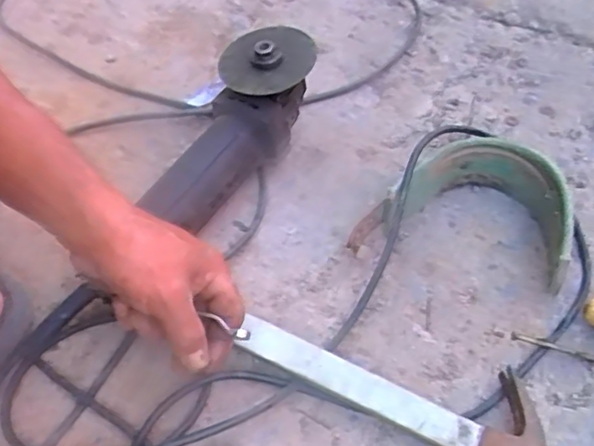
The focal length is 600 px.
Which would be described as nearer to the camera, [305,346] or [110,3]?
[305,346]

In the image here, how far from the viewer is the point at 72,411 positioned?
0.473 meters

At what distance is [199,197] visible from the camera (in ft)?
1.732

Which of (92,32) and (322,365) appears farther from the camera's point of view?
(92,32)

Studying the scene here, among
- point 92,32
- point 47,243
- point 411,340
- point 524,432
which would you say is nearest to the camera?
point 524,432

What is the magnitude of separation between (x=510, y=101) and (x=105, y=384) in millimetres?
511

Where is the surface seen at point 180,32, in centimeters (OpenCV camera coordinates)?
(-13.9, -22.7, 72.1)

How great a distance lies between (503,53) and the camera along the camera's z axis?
2.378 feet

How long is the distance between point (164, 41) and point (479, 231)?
0.419m

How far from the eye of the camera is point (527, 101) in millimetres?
674

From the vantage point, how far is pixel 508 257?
21.96 inches

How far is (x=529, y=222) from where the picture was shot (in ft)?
1.900

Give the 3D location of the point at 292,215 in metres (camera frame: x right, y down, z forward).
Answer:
(-0.004, -0.007, 0.579)

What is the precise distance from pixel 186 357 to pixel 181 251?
0.073m

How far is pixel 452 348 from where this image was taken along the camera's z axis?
1.671 feet

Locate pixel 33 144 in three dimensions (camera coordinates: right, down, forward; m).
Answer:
(-0.170, -0.050, 0.391)

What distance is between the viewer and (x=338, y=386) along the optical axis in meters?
0.461

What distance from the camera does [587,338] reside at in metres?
0.520

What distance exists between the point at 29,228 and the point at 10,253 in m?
0.037

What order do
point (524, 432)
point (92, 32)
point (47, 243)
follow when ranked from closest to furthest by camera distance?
point (524, 432) → point (47, 243) → point (92, 32)

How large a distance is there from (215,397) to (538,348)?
269mm

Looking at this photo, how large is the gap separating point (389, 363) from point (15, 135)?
1.082ft

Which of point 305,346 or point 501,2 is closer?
point 305,346
